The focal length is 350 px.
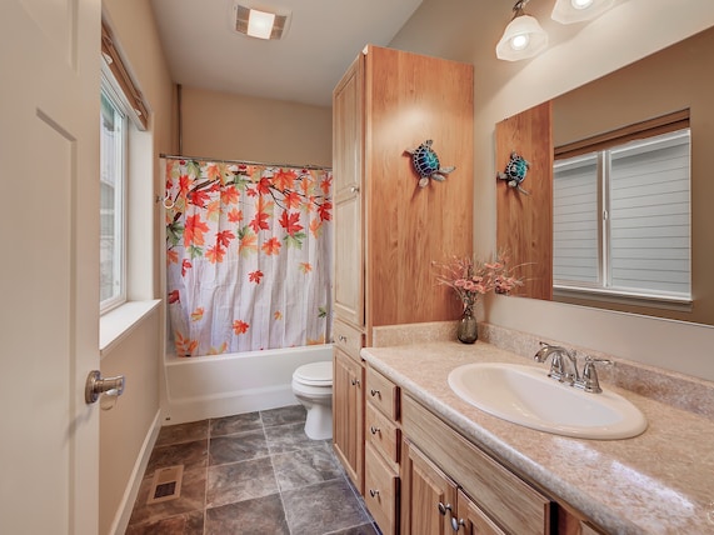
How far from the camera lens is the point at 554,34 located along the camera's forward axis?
132 centimetres

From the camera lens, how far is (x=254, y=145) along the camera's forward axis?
10.4ft

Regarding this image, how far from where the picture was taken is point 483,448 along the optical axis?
87 cm

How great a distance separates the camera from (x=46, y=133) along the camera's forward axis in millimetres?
553

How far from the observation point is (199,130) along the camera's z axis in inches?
118

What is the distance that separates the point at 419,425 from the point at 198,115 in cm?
308

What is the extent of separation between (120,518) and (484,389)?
5.20ft

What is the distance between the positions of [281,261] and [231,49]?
1556 mm

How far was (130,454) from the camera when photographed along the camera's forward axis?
1.62 m

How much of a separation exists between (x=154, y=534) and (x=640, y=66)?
2.49 meters

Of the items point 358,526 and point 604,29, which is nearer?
point 604,29

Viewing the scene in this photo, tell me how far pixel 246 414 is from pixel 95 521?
1848 millimetres

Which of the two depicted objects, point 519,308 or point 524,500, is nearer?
point 524,500

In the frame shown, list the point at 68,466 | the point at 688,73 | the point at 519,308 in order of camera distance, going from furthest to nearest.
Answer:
1. the point at 519,308
2. the point at 688,73
3. the point at 68,466

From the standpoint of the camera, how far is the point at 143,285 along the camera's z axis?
205 cm

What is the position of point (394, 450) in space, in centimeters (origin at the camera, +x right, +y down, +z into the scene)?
(14, 68, 128)

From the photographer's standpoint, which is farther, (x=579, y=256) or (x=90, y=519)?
(x=579, y=256)

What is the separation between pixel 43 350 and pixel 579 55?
1712 mm

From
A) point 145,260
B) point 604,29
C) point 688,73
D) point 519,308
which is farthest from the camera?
point 145,260

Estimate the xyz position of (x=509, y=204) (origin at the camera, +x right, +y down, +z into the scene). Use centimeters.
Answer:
(65, -27, 152)

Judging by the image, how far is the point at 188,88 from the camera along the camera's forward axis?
2950mm

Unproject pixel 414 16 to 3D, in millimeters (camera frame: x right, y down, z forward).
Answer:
(345, -1525, 2119)

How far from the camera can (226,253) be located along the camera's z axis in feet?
8.35
